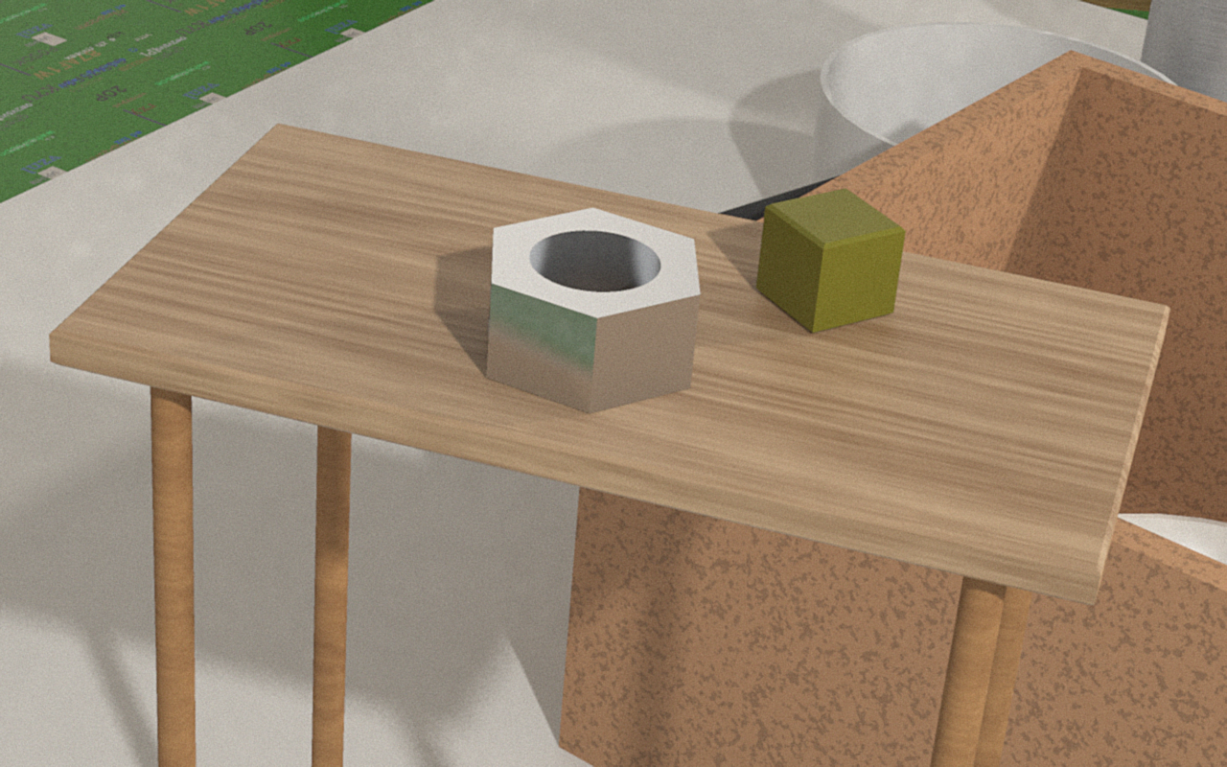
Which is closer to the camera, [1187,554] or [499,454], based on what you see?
[499,454]

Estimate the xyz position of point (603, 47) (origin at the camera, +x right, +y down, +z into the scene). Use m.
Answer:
(-0.006, -0.184, 1.391)

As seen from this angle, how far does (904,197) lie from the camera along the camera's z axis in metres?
0.893

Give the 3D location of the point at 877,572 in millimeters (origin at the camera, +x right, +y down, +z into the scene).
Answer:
(78, 56, 744)

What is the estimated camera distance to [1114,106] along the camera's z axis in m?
0.972

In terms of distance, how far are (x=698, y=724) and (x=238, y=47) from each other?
2.657m

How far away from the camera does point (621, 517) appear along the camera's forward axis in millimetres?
803

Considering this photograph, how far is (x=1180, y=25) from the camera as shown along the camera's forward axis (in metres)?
1.195

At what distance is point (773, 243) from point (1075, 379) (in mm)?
65

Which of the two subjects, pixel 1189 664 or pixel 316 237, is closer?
pixel 316 237

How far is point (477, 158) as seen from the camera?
4.126 ft

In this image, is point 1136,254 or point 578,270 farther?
point 1136,254

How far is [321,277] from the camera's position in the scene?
505 millimetres

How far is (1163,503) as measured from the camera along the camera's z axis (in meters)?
1.021

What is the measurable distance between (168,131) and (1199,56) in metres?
0.502

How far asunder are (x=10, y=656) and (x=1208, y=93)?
630mm

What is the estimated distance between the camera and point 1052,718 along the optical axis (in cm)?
72.3
